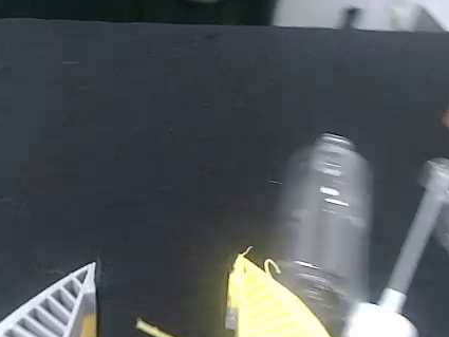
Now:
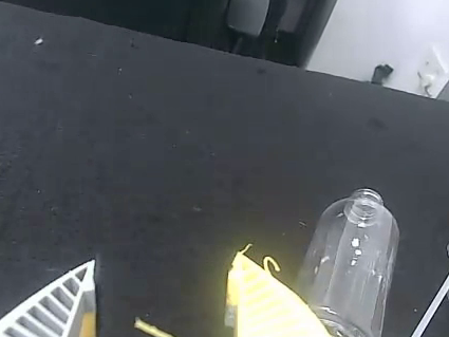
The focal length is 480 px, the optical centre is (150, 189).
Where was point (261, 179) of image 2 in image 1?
[229, 145]
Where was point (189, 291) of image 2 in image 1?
[172, 270]
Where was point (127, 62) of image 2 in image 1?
[78, 53]
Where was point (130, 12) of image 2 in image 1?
[80, 2]
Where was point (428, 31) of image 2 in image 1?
out of view
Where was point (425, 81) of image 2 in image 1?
[393, 14]
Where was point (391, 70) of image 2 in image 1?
[356, 9]
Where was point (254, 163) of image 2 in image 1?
[219, 131]
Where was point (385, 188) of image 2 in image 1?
[354, 131]
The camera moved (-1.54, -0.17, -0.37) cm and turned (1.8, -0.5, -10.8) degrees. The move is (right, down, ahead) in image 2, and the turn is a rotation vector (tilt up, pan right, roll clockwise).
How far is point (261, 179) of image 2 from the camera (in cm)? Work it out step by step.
In image 1: (229, 145)
Lens distortion: small
Without the rotation = (229, 145) rotated by (-1.8, 0.5, 10.8) degrees = (239, 176)
Disparity in x = 239 - 261 = -22 px
Pixels from centre = 239 - 150 = 89 px
Depth = (focal length * move right - pixels from centre * move ahead) / disparity = (480 * (-1.54) - 89 * (-0.37)) / (-22) = (-739.2 - (-32.93)) / (-22) = -706.27 / (-22) = 32.1 cm
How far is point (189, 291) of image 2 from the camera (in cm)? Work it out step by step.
In image 1: (172, 270)
Lens distortion: small
Without the rotation = (172, 270) rotated by (-1.8, 0.5, 10.8) degrees = (159, 289)
Disparity in x = 159 - 189 = -30 px
Pixels from centre = 159 - 150 = 9 px
Depth = (focal length * move right - pixels from centre * move ahead) / disparity = (480 * (-1.54) - 9 * (-0.37)) / (-30) = (-739.2 - (-3.33)) / (-30) = -735.87 / (-30) = 24.5 cm
